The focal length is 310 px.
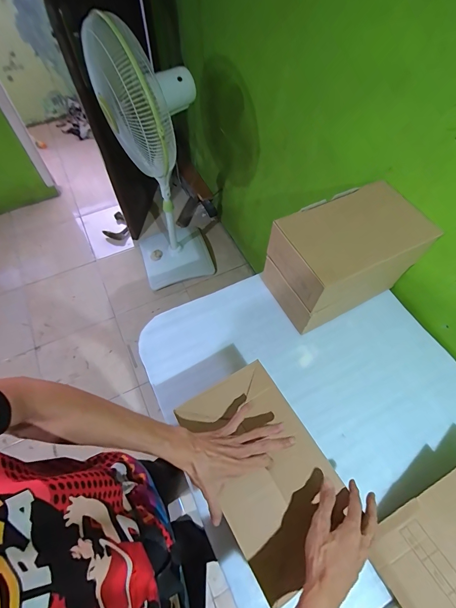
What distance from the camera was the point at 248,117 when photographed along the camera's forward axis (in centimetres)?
127.6

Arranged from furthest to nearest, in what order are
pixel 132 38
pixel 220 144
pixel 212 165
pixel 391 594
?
pixel 212 165, pixel 220 144, pixel 132 38, pixel 391 594

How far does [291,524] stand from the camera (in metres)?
0.509

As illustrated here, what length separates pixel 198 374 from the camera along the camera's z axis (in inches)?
29.32

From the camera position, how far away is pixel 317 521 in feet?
1.520

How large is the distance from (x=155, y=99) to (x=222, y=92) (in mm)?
650

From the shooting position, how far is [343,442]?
0.680 meters

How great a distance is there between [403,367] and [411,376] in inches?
1.03

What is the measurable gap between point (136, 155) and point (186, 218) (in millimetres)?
1026

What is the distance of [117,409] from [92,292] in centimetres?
151.8

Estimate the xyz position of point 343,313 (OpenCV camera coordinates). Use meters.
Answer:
(0.304, 0.022, 0.824)

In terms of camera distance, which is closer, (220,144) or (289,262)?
(289,262)

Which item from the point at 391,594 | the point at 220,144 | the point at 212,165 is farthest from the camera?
the point at 212,165

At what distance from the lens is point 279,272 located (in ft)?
2.486

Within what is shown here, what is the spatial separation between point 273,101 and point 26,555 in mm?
1330

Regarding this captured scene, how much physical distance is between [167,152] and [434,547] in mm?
1092

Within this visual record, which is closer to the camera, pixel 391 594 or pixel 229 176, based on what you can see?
pixel 391 594

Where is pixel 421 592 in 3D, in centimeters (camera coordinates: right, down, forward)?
(32.1, 47.6, 54.0)

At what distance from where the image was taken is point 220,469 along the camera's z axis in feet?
1.623

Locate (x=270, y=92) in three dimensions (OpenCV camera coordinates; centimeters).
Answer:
(15.5, -78.3, 110.5)

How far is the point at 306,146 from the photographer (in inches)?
43.80

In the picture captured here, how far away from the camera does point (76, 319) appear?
1723mm

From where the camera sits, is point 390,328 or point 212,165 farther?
point 212,165
